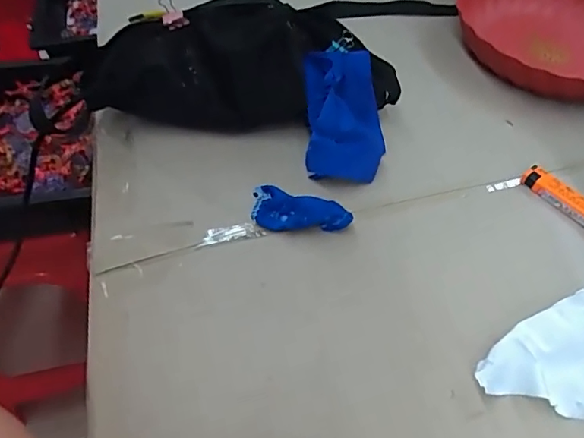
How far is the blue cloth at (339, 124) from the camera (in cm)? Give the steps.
Edges: (339, 48), (342, 180)
Physical span ≈ 12.1 cm
Apparent span = √((342 - 339)² + (180 - 48)²) = 132 px
Focal length ≈ 510 px
Distance from the camera = focal length × physical span / apparent span = 510 × 12.1 / 132 = 46.8 cm
